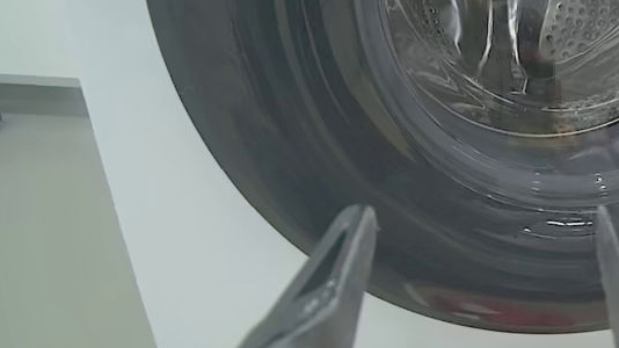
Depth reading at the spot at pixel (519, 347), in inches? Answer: 18.6
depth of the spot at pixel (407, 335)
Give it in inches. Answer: 18.6
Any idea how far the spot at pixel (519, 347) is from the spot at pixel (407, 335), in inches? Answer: 4.1
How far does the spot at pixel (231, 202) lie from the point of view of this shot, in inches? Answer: 16.1
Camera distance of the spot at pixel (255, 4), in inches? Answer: 12.5
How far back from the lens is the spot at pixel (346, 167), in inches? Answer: 14.5
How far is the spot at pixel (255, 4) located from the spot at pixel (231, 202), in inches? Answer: 5.6
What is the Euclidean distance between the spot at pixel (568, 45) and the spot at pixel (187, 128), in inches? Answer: 10.0
